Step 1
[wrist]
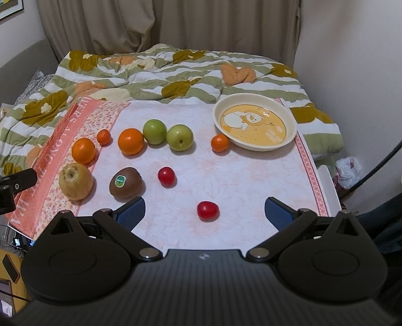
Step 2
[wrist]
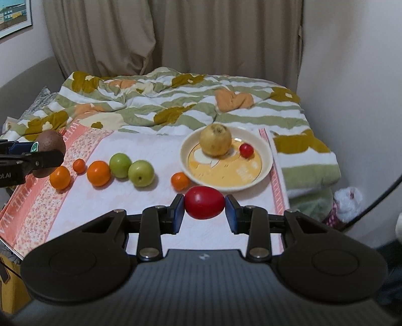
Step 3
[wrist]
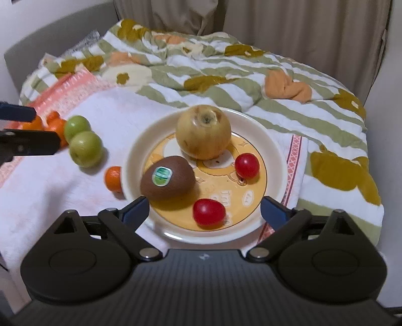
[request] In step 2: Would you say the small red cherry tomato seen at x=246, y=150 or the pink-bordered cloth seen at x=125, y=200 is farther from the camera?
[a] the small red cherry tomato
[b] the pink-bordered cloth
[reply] a
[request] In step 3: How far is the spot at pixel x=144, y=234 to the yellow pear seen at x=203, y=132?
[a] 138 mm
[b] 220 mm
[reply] a
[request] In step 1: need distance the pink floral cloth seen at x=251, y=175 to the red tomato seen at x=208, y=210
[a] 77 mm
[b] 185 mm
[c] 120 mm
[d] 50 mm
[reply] c
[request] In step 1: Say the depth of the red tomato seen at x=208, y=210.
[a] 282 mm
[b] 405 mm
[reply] a
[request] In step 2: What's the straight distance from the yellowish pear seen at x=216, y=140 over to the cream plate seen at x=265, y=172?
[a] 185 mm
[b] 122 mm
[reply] b
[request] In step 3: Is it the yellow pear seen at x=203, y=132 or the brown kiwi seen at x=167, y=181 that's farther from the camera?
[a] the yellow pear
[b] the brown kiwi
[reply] a
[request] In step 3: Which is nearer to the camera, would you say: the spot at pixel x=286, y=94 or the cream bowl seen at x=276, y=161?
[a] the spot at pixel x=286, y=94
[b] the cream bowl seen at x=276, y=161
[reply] b
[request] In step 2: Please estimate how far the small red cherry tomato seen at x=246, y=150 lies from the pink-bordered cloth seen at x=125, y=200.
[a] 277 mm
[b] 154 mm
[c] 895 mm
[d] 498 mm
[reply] a
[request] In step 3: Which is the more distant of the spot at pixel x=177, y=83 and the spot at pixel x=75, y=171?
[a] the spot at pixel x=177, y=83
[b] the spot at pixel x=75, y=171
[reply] a
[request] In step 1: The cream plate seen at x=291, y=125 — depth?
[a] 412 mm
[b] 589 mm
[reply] a
